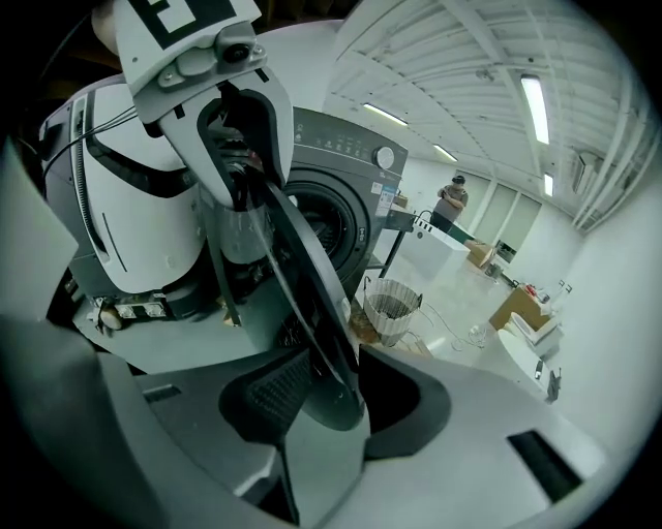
<question>Which has more distance from the camera: point (460, 206) or point (416, 172)? Use a full sentence.</question>
<answer>Of point (416, 172) and point (460, 206), the one with the larger depth is point (416, 172).</answer>
<question>i need the depth for point (405, 294)
Report lengths in centimeters. Round it. Use a full sentence.</question>
<answer>The depth of point (405, 294) is 119 cm.</answer>
<question>Point (312, 197) or point (358, 224): which one is nearer the camera? Use a full sentence.</question>
<answer>Of the two, point (312, 197) and point (358, 224), the one nearest the camera is point (312, 197).</answer>
<question>Which is further off, point (338, 165) or point (418, 196)? Use a full sentence.</question>
<answer>Of point (338, 165) and point (418, 196), the more remote from the camera is point (418, 196).</answer>
<question>dist point (418, 196) to point (312, 197) (centimeters)? Round it. Use a full sentence.</question>
<answer>distance from point (418, 196) to point (312, 197) is roughly 639 cm</answer>
